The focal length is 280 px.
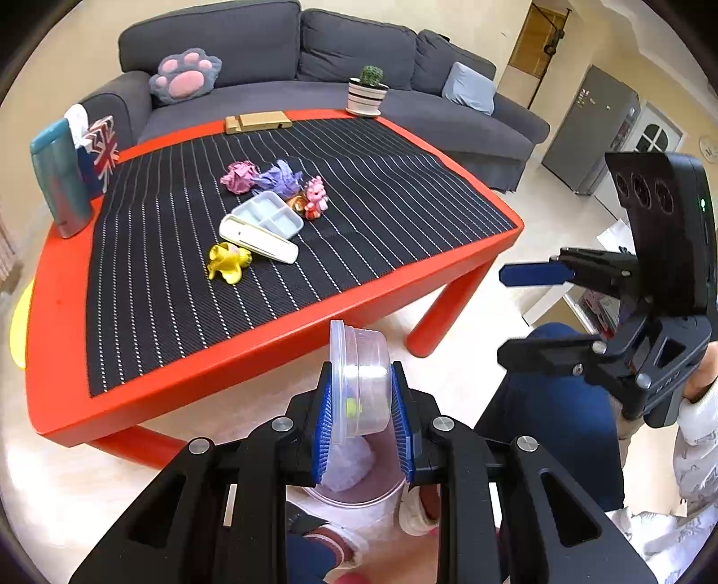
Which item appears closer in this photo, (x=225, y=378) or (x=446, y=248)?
(x=225, y=378)

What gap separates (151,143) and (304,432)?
59.7cm

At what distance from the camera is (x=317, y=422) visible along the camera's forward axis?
8.3 cm

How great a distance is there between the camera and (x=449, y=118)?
3.120 feet

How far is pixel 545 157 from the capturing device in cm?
251.8

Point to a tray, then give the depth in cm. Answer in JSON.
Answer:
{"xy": [269, 216], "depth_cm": 25.1}

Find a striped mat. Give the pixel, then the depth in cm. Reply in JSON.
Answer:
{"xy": [382, 202], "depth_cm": 33.5}

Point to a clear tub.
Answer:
(359,382)

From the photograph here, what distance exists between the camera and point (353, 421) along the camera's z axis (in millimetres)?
104

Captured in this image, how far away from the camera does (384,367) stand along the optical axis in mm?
112

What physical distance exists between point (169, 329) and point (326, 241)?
0.557 feet

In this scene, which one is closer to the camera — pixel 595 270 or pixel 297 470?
pixel 297 470

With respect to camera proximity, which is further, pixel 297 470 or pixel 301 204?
pixel 301 204

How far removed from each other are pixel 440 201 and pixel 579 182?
341.5 cm

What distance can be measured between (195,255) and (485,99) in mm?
1926

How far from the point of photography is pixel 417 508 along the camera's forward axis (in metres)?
0.446

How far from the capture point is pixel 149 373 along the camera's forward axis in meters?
0.158

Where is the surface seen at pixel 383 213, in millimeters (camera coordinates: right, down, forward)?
(25, -110, 322)

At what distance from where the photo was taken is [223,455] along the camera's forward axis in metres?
0.067

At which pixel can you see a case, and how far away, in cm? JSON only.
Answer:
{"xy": [260, 238], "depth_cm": 22.7}

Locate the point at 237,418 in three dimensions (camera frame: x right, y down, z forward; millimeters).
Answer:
(-294, 267, 564)
